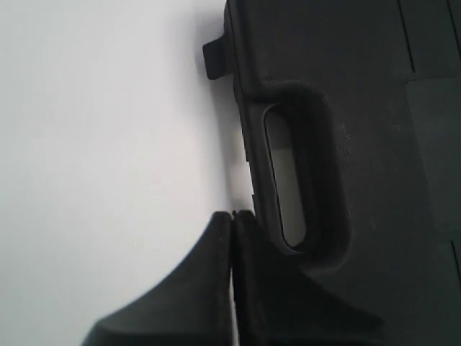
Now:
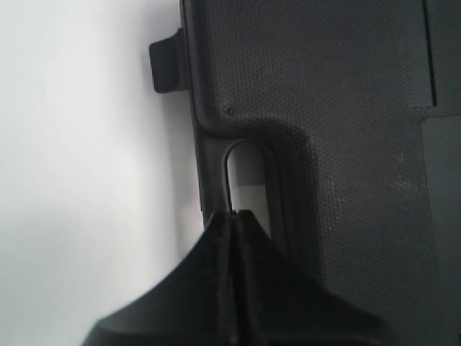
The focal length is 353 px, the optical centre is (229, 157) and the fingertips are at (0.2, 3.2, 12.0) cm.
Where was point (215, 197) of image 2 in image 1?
[258, 146]
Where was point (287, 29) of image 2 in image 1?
[306, 18]
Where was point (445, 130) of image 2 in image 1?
[423, 90]
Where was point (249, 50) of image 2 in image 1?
[280, 33]
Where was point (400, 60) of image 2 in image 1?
[386, 38]
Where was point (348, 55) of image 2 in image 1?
[350, 36]
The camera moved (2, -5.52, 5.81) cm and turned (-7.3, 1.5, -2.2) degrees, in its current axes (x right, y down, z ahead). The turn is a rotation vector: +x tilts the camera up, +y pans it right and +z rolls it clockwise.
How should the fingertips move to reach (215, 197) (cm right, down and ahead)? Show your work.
Same point in image 1: (258, 146)
Lens distortion: small
With the camera's turn undone = (258, 146) rotated by (7.3, -1.5, 2.2) degrees = (250, 102)
Shift in y = 102 - 197 = -95 px
Pixels from centre = 102 - 157 = -55 px
Depth = (focal length · move down - pixels from centre · move ahead) / shift = (353 · (-5.52) - (-55) · 5.81) / (-95) = (-1948.56 - (-319.55)) / (-95) = -1629.01 / (-95) = 17.1 cm
Right of the camera = (x - centre x) · depth / focal length = (215 - 229) · 17.1 / 353 = -0.7 cm
Down from the camera = (y - centre y) · depth / focal length = (197 - 157) · 17.1 / 353 = 1.9 cm
From the fingertips = (right, down, depth) - fingertips = (-0.7, 1.9, 17.1) - (0.2, 3.2, 12.0) = (-0.9, -1.3, 5.1) cm
Between the fingers? no
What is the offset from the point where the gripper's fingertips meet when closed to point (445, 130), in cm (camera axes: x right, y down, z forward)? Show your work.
Same point in image 1: (423, 90)
Lens distortion: small
With the camera's turn undone = (423, 90) rotated by (7.3, -1.5, 2.2) degrees = (420, 51)
Shift in y = 51 - 130 = -79 px
Pixels from centre = 51 - 157 = -106 px
Depth = (focal length · move down - pixels from centre · move ahead) / shift = (353 · (-5.52) - (-106) · 5.81) / (-79) = (-1948.56 - (-615.86)) / (-79) = -1332.7 / (-79) = 16.9 cm
Right of the camera ≈ 10.2 cm
Down from the camera ≈ -1.2 cm
From the fingertips = (right, down, depth) - fingertips = (10.2, -1.2, 16.9) - (0.2, 3.2, 12.0) = (10.0, -4.4, 4.9) cm
Between the fingers? no
